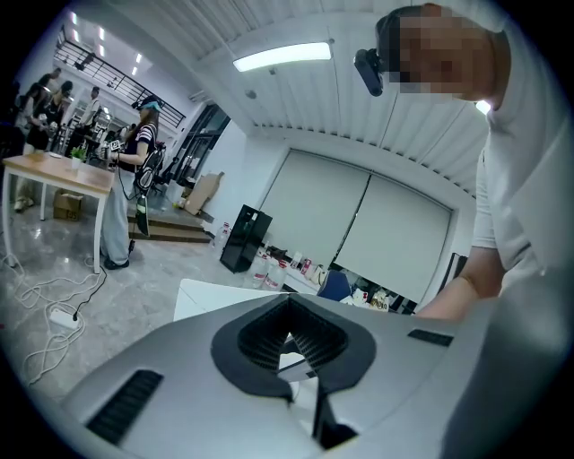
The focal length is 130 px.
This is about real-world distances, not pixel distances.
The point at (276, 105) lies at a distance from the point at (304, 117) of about 0.57 m.
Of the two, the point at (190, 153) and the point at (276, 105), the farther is the point at (190, 153).
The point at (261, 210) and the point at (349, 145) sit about 2.18 m from each other.
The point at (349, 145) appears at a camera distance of 2.15 m.
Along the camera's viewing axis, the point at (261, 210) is 2.89 m out.
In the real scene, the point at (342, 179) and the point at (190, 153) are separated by 5.95 m, point to point.
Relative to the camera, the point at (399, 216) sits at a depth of 2.02 m.
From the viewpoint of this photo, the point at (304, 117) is 2.08 m away.
